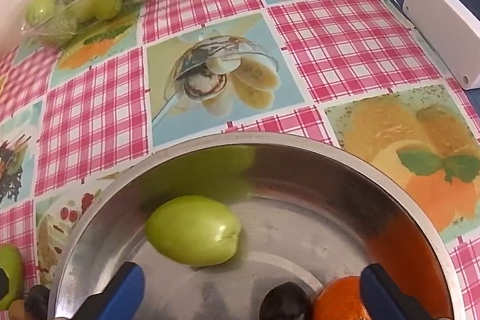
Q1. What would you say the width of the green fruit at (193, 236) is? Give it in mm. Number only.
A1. 53

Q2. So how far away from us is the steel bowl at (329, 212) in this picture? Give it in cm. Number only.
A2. 16.1

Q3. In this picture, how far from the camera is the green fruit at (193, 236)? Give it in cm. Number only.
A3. 14.5

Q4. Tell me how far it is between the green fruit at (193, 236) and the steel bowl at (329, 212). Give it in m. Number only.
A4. 0.078

